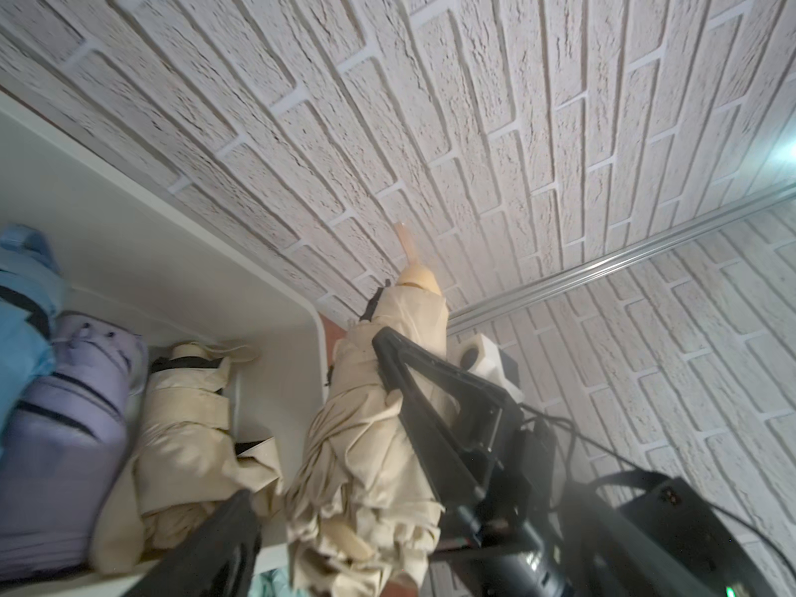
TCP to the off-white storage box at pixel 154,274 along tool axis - 18.8 centimeters
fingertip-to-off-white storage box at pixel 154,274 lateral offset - 20.8 centimeters left
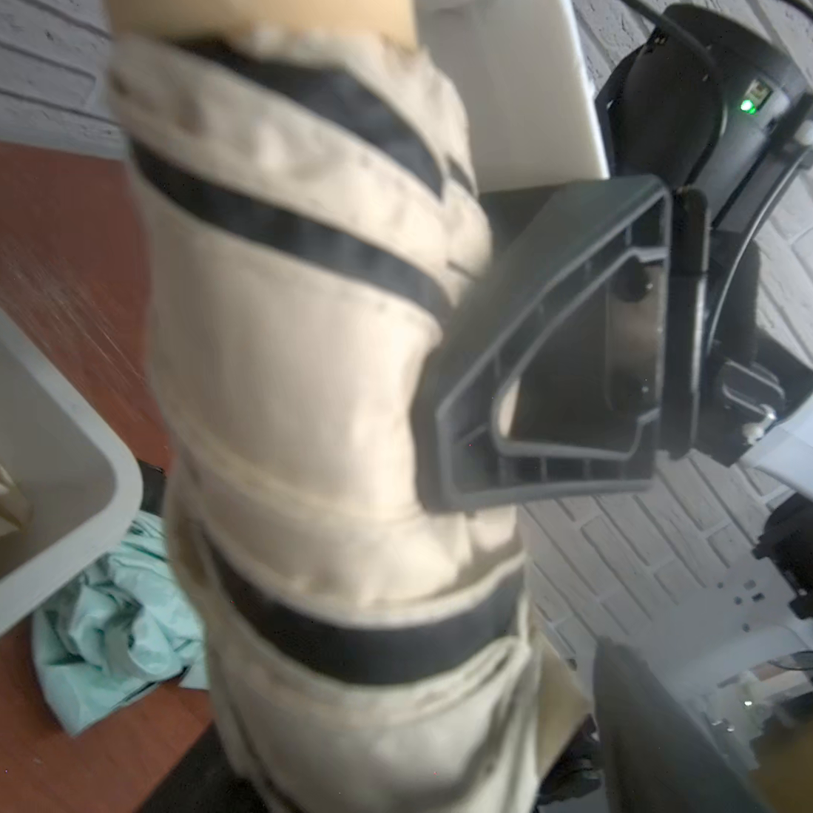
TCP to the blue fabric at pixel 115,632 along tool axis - 11.8 centimeters
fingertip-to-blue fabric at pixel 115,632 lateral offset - 18.0 centimeters left
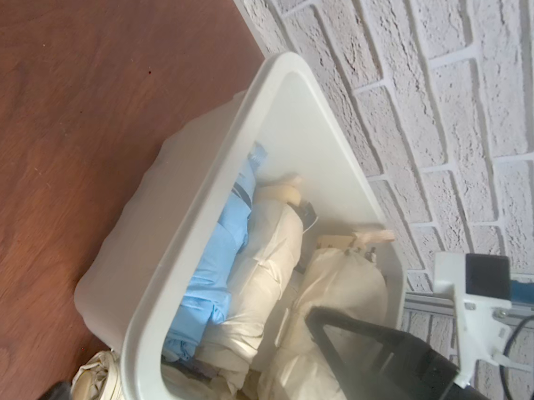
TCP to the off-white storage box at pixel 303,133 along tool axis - 19.0 centimeters
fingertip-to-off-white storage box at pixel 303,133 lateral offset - 6.4 centimeters right
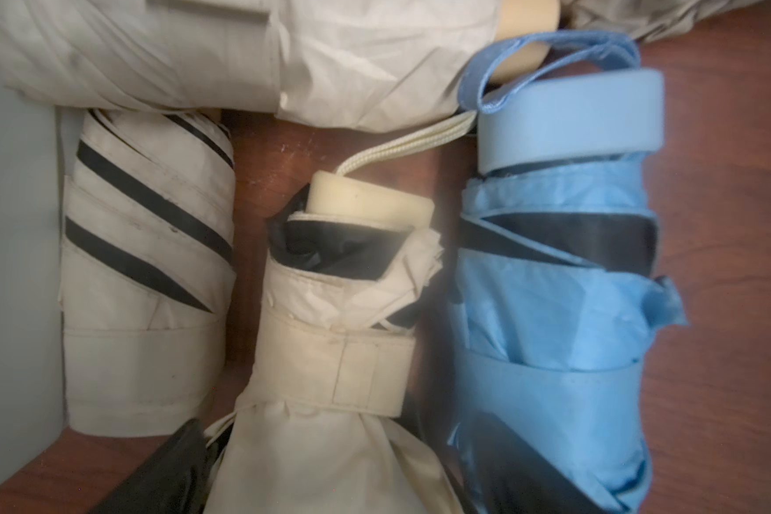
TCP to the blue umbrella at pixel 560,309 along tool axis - 1.2 centimeters
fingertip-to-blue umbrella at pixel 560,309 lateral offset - 6.6 centimeters right
